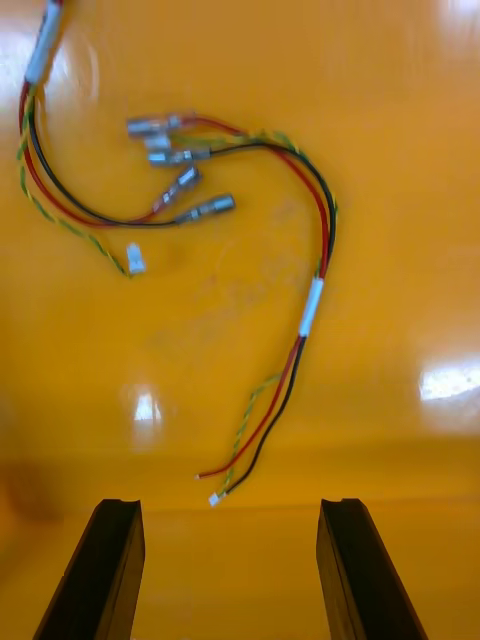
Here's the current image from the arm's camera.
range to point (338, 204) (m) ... 0.14
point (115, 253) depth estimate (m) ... 0.15
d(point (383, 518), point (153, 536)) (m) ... 0.12
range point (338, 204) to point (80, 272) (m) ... 0.10
